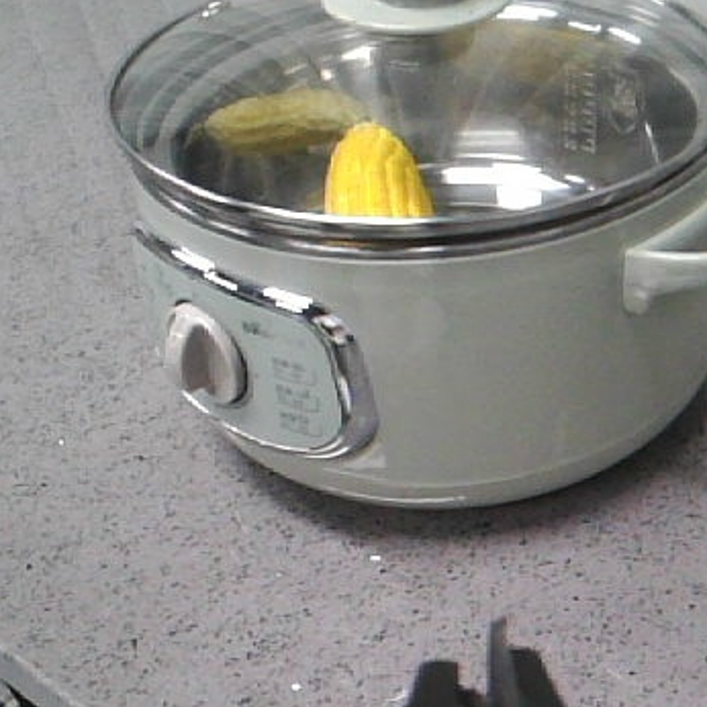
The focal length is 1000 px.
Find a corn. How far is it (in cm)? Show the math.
Pixel: (372, 180)
Endpoints: (330, 169), (417, 169)
Apparent size = 417 - 330 = 87 px
Actual size ~ 3.9 cm
Distance = focal length * actual size / apparent size = 1000 * 3.9 / 87 = 44.8 cm
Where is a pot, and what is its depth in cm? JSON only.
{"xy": [473, 354], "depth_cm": 33.7}
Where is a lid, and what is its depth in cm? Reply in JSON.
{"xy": [577, 115], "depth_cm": 46.7}
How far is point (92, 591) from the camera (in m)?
0.399
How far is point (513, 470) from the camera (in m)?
0.376
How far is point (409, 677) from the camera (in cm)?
36.1
